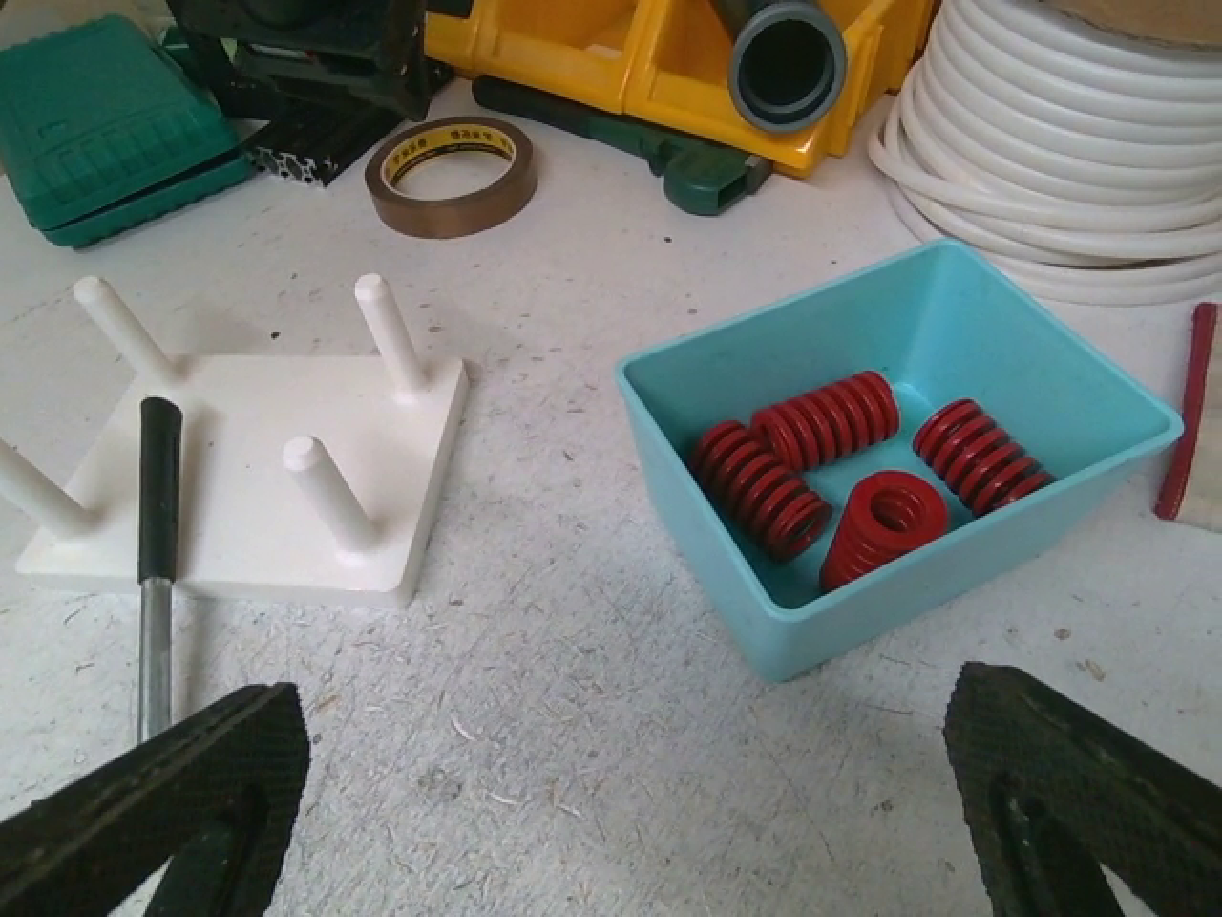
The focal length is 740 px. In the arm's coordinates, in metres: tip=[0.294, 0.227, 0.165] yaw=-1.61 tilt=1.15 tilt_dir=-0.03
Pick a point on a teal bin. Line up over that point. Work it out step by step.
Teal bin: at (766, 629)
Where the gripper would land: (638, 900)
Gap right in the image ≈ 0.038 m
Gap up in the image ≈ 0.058 m
Image right, in the arm's axes = (cos(yaw), sin(yaw)) = (cos(-1.61), sin(-1.61)) = (-0.039, -0.999)
Image up, in the arm's axes = (-sin(yaw), cos(yaw)) = (0.999, -0.039)
Move = gap right × image right + gap up × image up = 0.038 × (-0.039, -0.999) + 0.058 × (0.999, -0.039) = (0.056, -0.040) m
Target = tip + move = (0.294, 0.227) + (0.056, -0.040) = (0.350, 0.187) m
Distance to move = √(0.056² + (-0.040)²) = 0.069 m
Lined up before the move (within 0.02 m)? 0.069 ≥ 0.02, so no
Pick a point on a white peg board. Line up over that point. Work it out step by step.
White peg board: at (247, 476)
Where the gripper would land: (638, 900)
Gap right in the image ≈ -0.161 m
Gap up in the image ≈ 0.153 m
Image right, in the arm's axes = (cos(yaw), sin(yaw)) = (cos(-1.61), sin(-1.61)) = (-0.039, -0.999)
Image up, in the arm's axes = (-sin(yaw), cos(yaw)) = (0.999, -0.039)
Move = gap right × image right + gap up × image up = -0.161 × (-0.039, -0.999) + 0.153 × (0.999, -0.039) = (0.159, 0.155) m
Target = tip + move = (0.294, 0.227) + (0.159, 0.155) = (0.453, 0.382) m
Distance to move = √(0.159² + 0.155²) = 0.222 m
Lined up before the move (within 0.02 m)? 0.222 ≥ 0.02, so no
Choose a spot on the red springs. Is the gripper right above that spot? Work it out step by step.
Red springs: at (829, 421)
Where the gripper would land: (638, 900)
Gap right in the image ≈ 0.078 m
Gap up in the image ≈ 0.156 m
Image right, in the arm's axes = (cos(yaw), sin(yaw)) = (cos(-1.61), sin(-1.61)) = (-0.039, -0.999)
Image up, in the arm's axes = (-sin(yaw), cos(yaw)) = (0.999, -0.039)
Move = gap right × image right + gap up × image up = 0.078 × (-0.039, -0.999) + 0.156 × (0.999, -0.039) = (0.153, -0.084) m
Target = tip + move = (0.294, 0.227) + (0.153, -0.084) = (0.447, 0.143) m
Distance to move = √(0.153² + (-0.084)²) = 0.175 m
Lined up (within 0.02 m)? 0.175 ≥ 0.02, so no
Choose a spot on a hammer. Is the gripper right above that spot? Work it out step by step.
Hammer: at (159, 476)
Where the gripper would land: (638, 900)
Gap right in the image ≈ -0.184 m
Gap up in the image ≈ 0.139 m
Image right, in the arm's axes = (cos(yaw), sin(yaw)) = (cos(-1.61), sin(-1.61)) = (-0.039, -0.999)
Image up, in the arm's axes = (-sin(yaw), cos(yaw)) = (0.999, -0.039)
Move = gap right × image right + gap up × image up = -0.184 × (-0.039, -0.999) + 0.139 × (0.999, -0.039) = (0.146, 0.178) m
Target = tip + move = (0.294, 0.227) + (0.146, 0.178) = (0.440, 0.405) m
Distance to move = √(0.146² + 0.178²) = 0.230 m
Lined up (within 0.02 m)? 0.230 ≥ 0.02, so no
